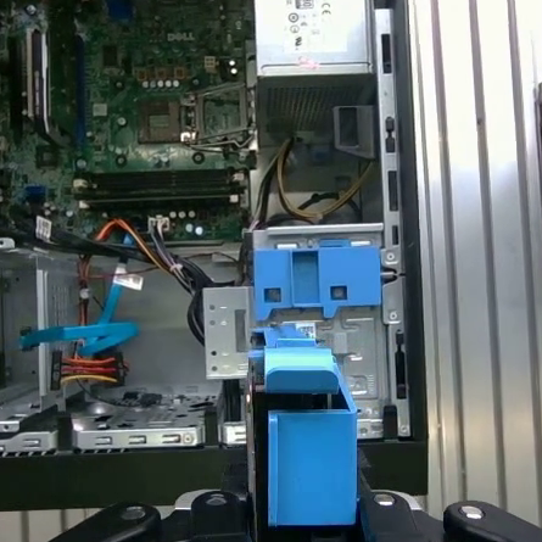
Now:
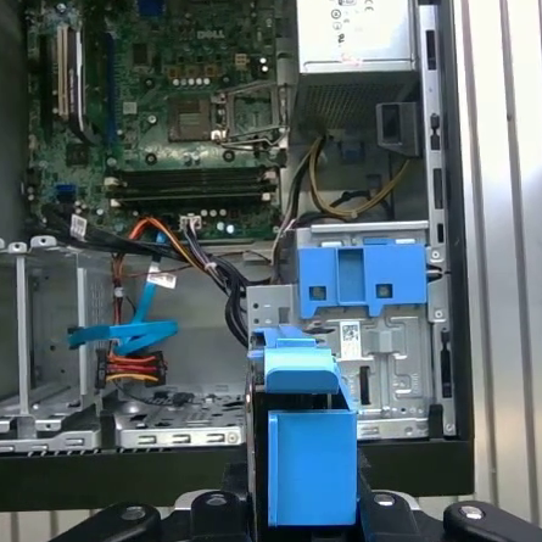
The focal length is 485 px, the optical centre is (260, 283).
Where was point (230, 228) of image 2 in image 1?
[199, 229]
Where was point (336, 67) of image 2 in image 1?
[293, 70]
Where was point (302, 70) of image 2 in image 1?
[260, 73]
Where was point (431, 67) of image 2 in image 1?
[387, 71]
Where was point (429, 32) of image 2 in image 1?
[384, 35]
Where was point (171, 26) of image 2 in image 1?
[141, 28]
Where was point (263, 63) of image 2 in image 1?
[232, 66]
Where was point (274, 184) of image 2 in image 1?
[243, 186]
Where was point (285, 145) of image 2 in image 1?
[255, 147]
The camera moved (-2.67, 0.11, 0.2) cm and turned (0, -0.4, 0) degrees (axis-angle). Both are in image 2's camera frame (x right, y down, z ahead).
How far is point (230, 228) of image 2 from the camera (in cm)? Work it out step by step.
Match in image 1: (199, 229)
Lens distortion: small
Without the rotation = (199, 229) rotated by (0, 0.4, 0) degrees = (202, 229)
Parallax in x = 202 - 230 = -28 px
Pixels from centre = 202 - 260 = -58 px
Depth = (focal length * move right - pixels from centre * move ahead) / parallax = (485 * (-2.67) - (-58) * 0.2) / (-28) = (-1294.95 - (-11.6)) / (-28) = -1283.35 / (-28) = 45.8 cm
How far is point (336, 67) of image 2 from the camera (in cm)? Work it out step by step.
Match in image 1: (293, 70)
Lens distortion: small
Without the rotation = (293, 70) rotated by (0, 0.4, 0) degrees = (296, 70)
Parallax in x = 296 - 336 = -40 px
Pixels from centre = 296 - 260 = 36 px
Depth = (focal length * move right - pixels from centre * move ahead) / parallax = (485 * (-2.67) - 36 * 0.2) / (-40) = (-1294.95 - 7.2) / (-40) = -1302.15 / (-40) = 32.6 cm
